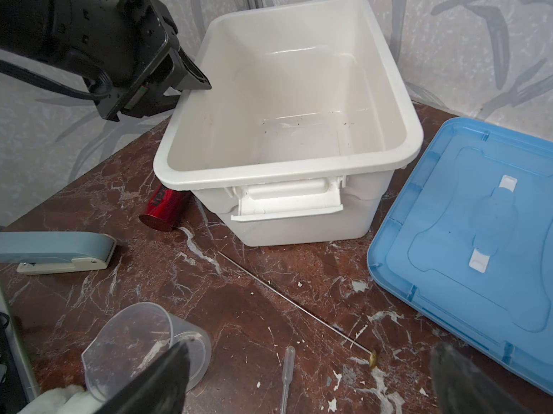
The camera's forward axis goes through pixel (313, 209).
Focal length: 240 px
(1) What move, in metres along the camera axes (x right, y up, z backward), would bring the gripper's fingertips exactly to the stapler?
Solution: -0.357, 0.004, -0.236
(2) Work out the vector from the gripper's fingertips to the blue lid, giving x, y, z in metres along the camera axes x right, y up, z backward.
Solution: 0.247, 0.010, -0.220
